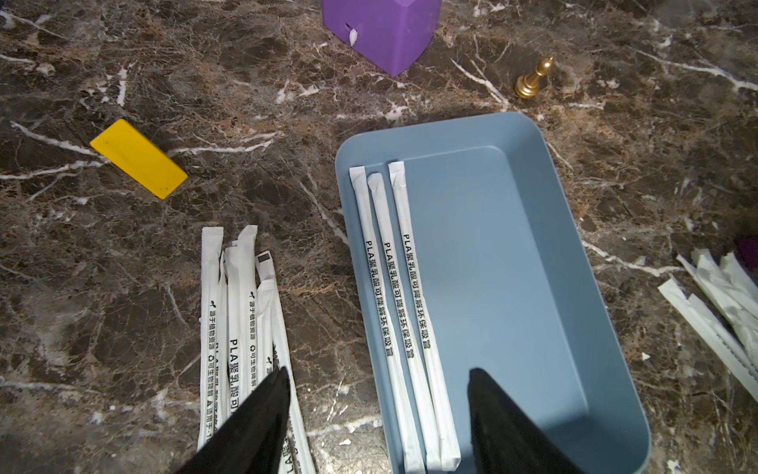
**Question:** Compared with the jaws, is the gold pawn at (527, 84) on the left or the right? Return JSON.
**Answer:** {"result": "right"}

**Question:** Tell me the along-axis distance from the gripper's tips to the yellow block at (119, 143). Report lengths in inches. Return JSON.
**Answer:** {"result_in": 5.9}

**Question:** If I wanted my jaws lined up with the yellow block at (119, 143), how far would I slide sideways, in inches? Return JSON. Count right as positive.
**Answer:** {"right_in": -7.7}

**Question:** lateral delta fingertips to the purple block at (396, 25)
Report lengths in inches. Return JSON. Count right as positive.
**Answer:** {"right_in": 0.9}

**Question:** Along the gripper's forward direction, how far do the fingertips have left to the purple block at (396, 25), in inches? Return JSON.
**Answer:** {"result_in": 8.9}

